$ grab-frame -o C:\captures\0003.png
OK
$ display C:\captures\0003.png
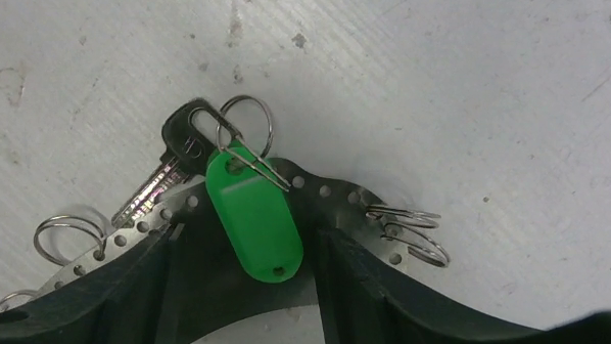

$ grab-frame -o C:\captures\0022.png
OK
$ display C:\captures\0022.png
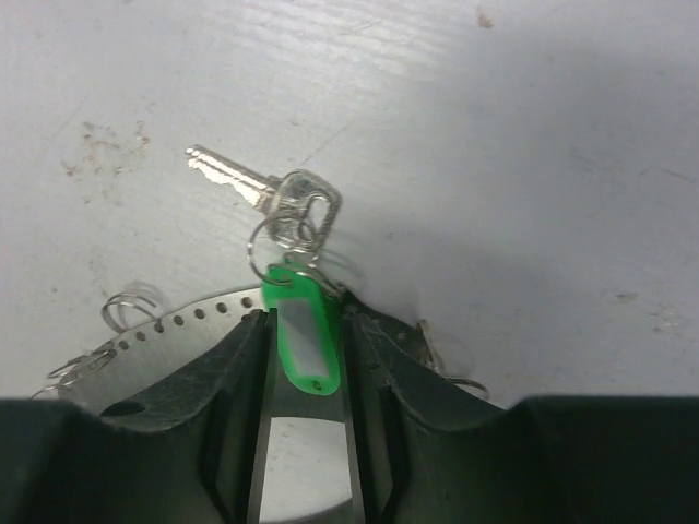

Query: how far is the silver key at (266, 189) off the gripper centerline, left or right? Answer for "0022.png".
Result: Left: 1.3 centimetres
